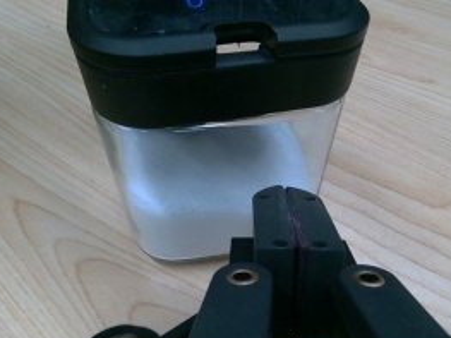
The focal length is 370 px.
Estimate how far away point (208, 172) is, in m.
0.12
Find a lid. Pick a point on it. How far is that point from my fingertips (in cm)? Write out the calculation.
Where the fingertips would meet: pixel (282, 227), depth: about 11.2 cm
Lid: pixel (163, 81), depth: about 8.0 cm
Ahead = object depth - fingertip depth = 8.0 - 11.2 = -3.2 cm
Right of the fingertips: about -2.8 cm
Down from the fingertips: about -3.3 cm
Straight-line distance = sqrt(ahead^2 + right^2 + down^2) = sqrt((-3.2)^2 + (-2.8)^2 + (-3.3)^2) = 5.4 cm
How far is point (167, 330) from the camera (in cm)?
12.5
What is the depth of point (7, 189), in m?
0.16
